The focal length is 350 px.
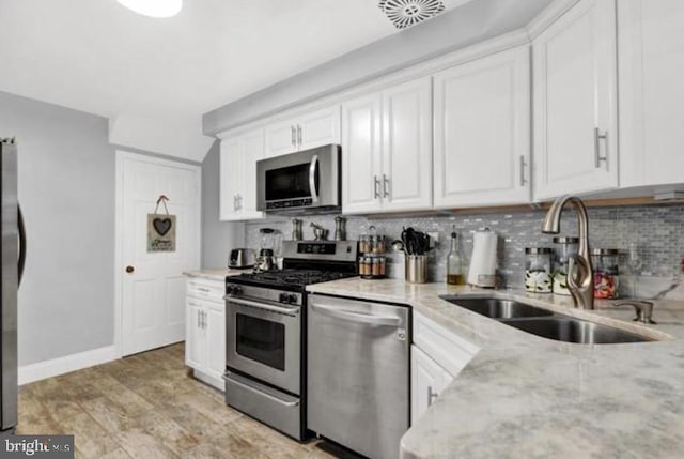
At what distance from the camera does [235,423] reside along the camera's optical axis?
2.27m

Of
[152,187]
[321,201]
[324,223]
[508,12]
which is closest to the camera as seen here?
[508,12]

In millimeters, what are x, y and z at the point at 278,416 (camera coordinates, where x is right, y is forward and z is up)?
(-388, 2143, -1142)

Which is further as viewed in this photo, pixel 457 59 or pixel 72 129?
pixel 72 129

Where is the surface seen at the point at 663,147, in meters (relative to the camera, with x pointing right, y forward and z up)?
(1.03, 1.12, 0.26)

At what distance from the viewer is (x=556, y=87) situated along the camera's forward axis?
1559 millimetres

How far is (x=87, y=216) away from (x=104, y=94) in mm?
1115

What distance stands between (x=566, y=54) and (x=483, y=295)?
1.16 meters

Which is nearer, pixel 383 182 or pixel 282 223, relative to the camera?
pixel 383 182

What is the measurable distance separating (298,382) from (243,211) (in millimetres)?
1638

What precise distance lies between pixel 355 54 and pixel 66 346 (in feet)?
11.2

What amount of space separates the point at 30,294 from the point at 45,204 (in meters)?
0.75

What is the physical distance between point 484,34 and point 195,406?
293cm

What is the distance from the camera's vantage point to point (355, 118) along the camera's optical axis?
7.84 ft

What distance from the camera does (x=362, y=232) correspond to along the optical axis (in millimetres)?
2709

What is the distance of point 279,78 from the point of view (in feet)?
8.71

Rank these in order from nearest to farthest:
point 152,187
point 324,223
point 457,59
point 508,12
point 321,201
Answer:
point 508,12 → point 457,59 → point 321,201 → point 324,223 → point 152,187

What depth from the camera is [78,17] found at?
188 cm

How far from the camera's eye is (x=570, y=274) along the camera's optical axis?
1432 millimetres

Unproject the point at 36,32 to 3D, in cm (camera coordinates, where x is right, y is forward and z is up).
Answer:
(-175, 202, 113)

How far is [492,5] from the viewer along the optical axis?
1.70 meters

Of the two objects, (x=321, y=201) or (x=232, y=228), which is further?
(x=232, y=228)

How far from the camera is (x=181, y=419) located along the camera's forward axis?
7.48ft
